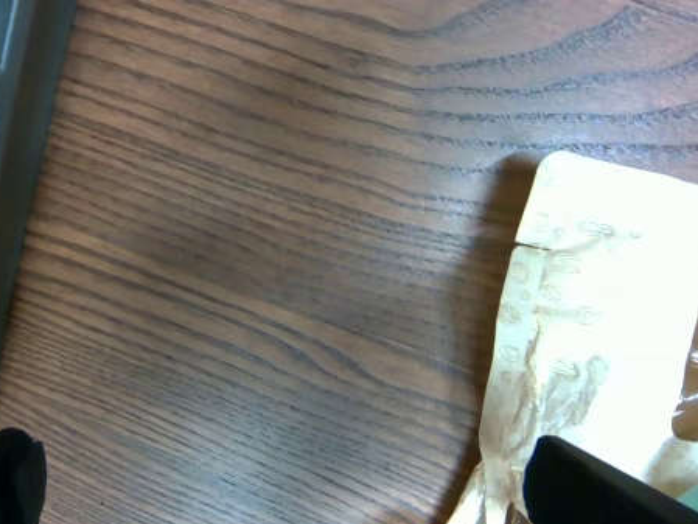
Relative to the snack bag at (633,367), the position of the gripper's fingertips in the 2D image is lower.
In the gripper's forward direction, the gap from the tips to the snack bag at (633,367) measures 2.9 cm.
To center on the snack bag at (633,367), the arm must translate right.
